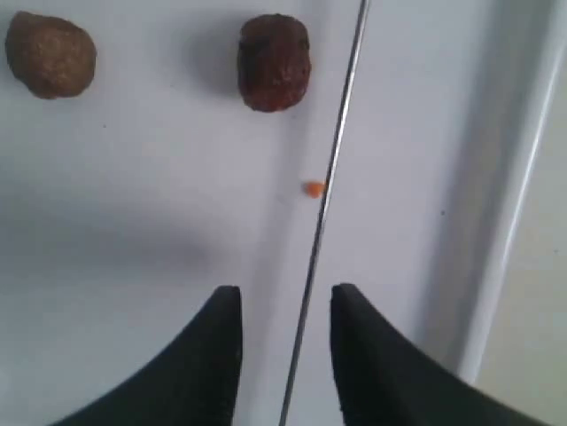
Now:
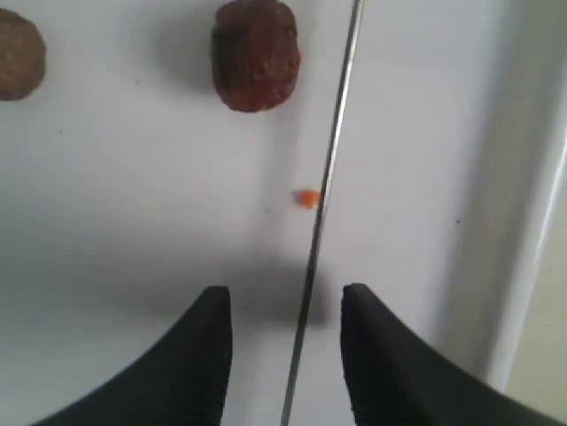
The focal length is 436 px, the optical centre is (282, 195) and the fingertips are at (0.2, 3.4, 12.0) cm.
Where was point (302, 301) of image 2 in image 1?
[304, 294]
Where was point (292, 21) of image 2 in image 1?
[306, 36]
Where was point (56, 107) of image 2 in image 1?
[102, 105]
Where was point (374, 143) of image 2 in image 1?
[372, 142]
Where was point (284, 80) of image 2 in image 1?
[298, 85]
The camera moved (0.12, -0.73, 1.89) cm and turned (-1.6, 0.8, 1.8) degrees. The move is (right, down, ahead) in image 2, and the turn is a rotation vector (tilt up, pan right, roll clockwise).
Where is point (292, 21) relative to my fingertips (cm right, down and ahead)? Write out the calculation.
Match in image 1: (306, 36)
Lens distortion: small
Corrected for the turn = (306, 36) rotated by (1.6, -0.8, -1.8) degrees = (295, 22)
Disparity in x = 295 - 292 = 3 px, too small to triangulate
Depth: about 10.2 cm
Right of the camera = (x - centre x) * depth / focal length = (292 - 282) * 10.2 / 436 = 0.2 cm
Down from the camera = (y - centre y) * depth / focal length = (21 - 195) * 10.2 / 436 = -4.1 cm
From the fingertips = (right, down, depth) - fingertips = (0.2, -4.1, 10.2) - (0.2, 3.4, 12.0) = (0.0, -7.5, -1.8) cm
Between the fingers? no
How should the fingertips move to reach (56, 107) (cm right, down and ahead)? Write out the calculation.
Match in image 1: (102, 105)
Lens distortion: small
Corrected for the turn = (102, 105) rotated by (1.6, -0.8, -1.8) degrees = (91, 98)
Disparity in x = 91 - 56 = 35 px
Pixels from centre = 91 - 282 = -191 px
Depth = (focal length * move right - pixels from centre * move ahead) / disparity = (436 * 0.12 - (-191) * 1.89) / 35 = (52.32 - (-360.99)) / 35 = 413.31 / 35 = 11.8 cm
Right of the camera = (x - centre x) * depth / focal length = (56 - 282) * 11.8 / 436 = -6.1 cm
Down from the camera = (y - centre y) * depth / focal length = (107 - 195) * 11.8 / 436 = -2.4 cm
From the fingertips = (right, down, depth) - fingertips = (-6.1, -2.4, 11.8) - (0.2, 3.4, 12.0) = (-6.3, -5.8, -0.2) cm
Between the fingers? no
